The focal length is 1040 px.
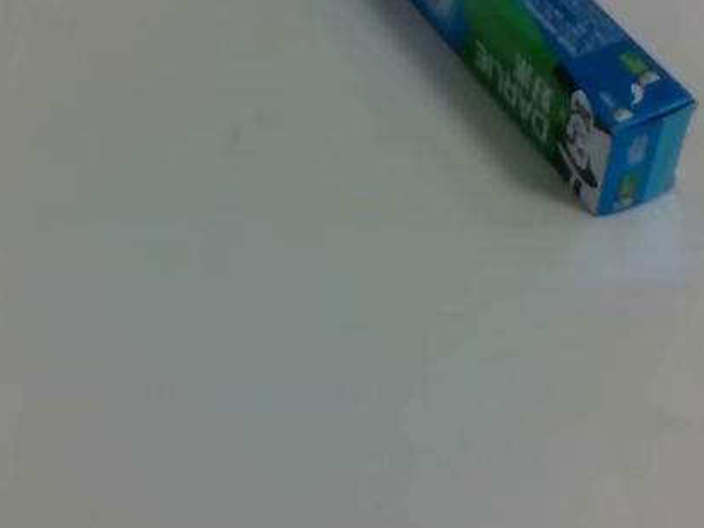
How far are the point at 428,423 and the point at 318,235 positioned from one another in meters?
0.11

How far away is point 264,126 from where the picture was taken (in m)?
0.54

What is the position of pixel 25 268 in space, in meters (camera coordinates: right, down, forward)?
(-0.149, 0.002, 0.476)

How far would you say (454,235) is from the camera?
19.48 inches

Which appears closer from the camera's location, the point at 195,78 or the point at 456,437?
the point at 456,437

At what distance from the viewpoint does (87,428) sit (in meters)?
0.42

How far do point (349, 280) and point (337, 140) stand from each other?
3.58 inches

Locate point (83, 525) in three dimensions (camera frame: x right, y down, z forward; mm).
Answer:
(-102, 99, 398)

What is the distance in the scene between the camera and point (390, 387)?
17.35 inches

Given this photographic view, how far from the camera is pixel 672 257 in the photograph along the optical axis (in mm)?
488

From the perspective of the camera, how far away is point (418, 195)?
1.674 ft

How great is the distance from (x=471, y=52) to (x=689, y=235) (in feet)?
0.49

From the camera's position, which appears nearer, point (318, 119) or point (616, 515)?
point (616, 515)

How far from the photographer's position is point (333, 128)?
539 mm

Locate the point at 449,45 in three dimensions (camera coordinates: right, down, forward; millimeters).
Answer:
(54, -121, 579)

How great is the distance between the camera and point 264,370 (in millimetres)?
445

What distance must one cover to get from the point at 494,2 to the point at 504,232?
116mm

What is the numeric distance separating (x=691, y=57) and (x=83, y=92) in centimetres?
32.8

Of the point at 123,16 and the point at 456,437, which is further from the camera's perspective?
the point at 123,16

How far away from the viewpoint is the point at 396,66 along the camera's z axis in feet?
1.87

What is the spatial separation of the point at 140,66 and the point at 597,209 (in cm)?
25.4
